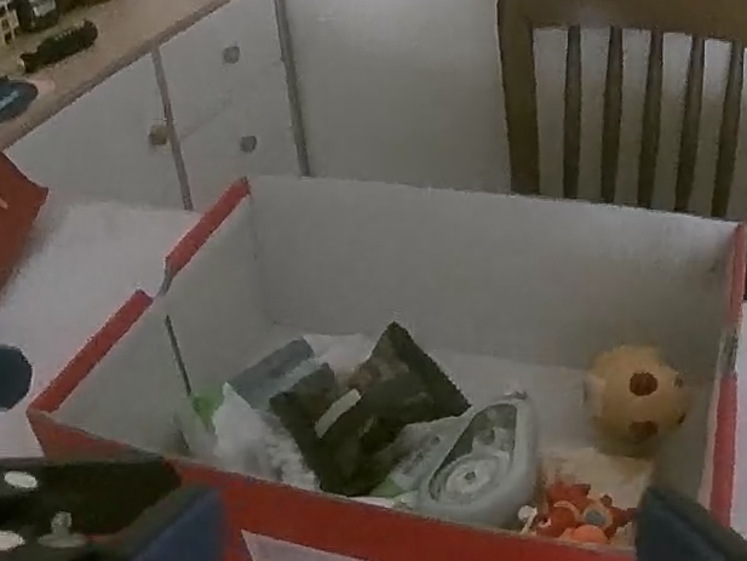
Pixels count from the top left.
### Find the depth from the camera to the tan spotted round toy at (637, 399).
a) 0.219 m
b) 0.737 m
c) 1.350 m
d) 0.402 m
d)

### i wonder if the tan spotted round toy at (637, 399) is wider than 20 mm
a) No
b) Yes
b)

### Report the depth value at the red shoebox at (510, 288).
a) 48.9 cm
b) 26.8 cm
a)

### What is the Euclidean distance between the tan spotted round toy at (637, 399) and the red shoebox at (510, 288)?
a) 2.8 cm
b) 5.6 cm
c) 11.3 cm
c)

